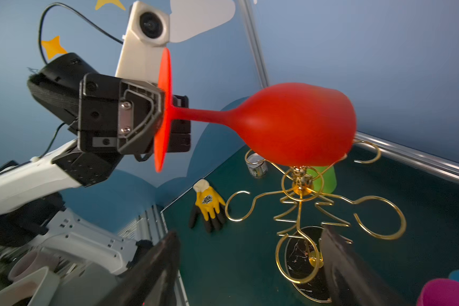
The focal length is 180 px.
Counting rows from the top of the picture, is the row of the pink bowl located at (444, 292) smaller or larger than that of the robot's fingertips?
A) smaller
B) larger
B)
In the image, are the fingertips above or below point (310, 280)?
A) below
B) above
B)
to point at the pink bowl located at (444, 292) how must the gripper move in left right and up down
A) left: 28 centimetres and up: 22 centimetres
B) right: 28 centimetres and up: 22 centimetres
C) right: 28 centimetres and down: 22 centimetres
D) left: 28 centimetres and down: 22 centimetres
C)
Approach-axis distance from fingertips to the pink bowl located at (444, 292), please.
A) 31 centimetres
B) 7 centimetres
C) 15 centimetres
B)
